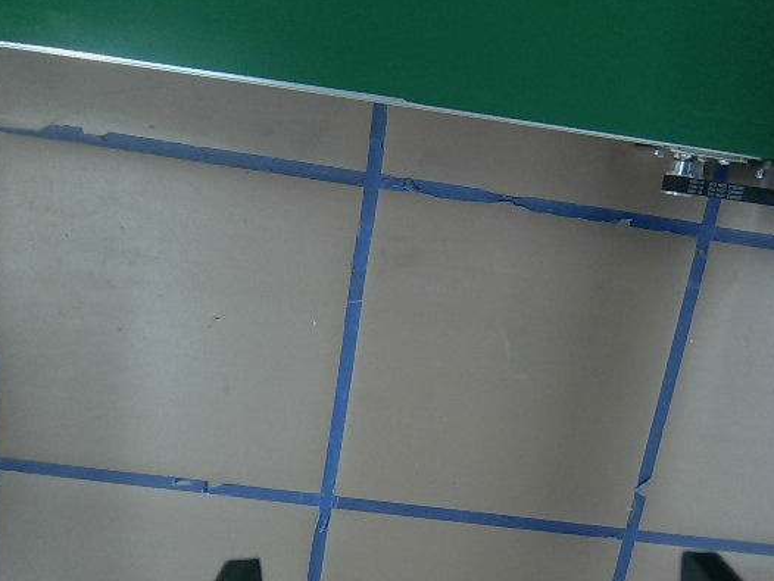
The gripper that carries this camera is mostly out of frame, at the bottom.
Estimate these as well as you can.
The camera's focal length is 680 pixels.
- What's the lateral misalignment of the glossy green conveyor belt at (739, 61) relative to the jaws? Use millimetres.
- right: 170 mm
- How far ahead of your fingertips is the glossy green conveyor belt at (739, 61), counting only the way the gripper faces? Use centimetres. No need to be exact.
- 24 cm
